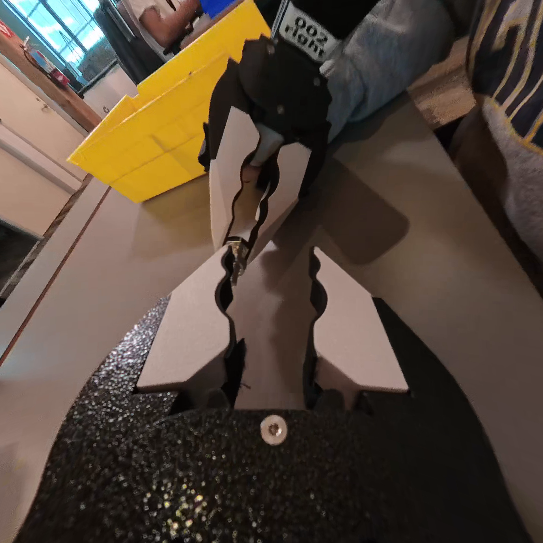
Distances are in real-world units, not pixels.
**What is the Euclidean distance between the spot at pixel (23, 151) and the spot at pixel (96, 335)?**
4.707 m

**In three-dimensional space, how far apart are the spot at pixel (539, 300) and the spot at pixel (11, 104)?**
5.415 m

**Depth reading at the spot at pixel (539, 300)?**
0.109 m

